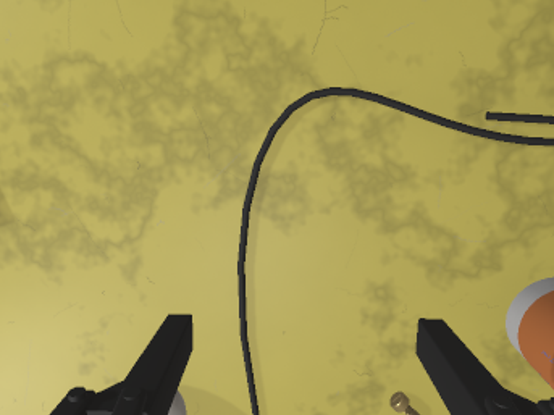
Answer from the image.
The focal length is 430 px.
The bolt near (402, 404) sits 26.4 cm from the camera.
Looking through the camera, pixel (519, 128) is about 23.8 cm away.
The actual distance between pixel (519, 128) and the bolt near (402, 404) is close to 17.7 cm.
